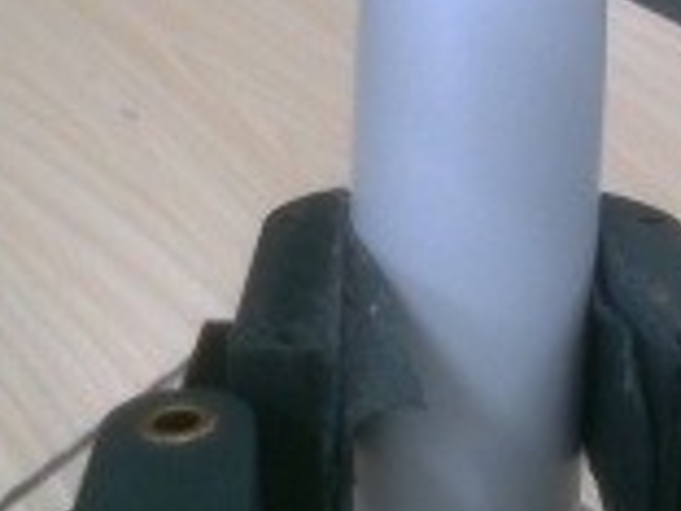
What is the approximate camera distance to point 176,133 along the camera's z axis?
0.357 meters

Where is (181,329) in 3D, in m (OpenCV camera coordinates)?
(-0.048, 0.022, 0.294)

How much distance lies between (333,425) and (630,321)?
2.8cm

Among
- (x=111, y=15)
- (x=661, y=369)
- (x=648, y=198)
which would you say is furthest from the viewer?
(x=111, y=15)

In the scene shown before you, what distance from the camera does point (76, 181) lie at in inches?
13.38

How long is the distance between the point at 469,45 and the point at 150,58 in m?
0.325

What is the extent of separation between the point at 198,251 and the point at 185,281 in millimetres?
13

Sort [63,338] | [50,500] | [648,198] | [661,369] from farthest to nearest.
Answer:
[648,198]
[63,338]
[50,500]
[661,369]

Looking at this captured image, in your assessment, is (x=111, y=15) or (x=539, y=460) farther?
(x=111, y=15)

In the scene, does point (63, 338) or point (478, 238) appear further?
point (63, 338)

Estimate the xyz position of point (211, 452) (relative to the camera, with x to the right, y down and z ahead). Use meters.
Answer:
(-0.009, 0.013, 0.066)

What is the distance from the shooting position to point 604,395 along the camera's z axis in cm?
8.6

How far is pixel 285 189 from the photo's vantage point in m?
0.335

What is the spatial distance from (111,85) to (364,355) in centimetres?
31.7

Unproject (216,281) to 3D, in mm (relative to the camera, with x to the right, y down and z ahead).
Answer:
(-39, 8, 306)

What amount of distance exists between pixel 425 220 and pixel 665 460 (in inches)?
1.13

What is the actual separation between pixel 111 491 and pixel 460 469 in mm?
38

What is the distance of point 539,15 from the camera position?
3.20 inches

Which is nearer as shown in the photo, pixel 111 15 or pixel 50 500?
pixel 50 500

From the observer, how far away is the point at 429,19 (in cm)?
8.3

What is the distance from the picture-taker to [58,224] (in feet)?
1.067

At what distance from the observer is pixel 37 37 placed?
0.402m

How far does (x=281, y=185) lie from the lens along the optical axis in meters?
0.336
